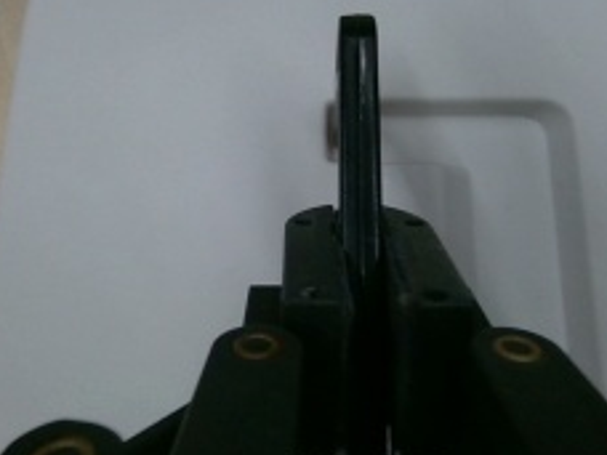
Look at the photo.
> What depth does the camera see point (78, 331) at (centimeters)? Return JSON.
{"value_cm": 13.3}
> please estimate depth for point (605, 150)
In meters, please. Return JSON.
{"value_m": 0.137}
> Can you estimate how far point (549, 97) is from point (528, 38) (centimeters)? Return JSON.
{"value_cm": 1.6}
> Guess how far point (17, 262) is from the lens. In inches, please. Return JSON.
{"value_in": 5.4}
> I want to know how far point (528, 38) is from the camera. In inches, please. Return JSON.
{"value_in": 5.7}
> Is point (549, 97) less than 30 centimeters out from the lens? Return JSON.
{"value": true}
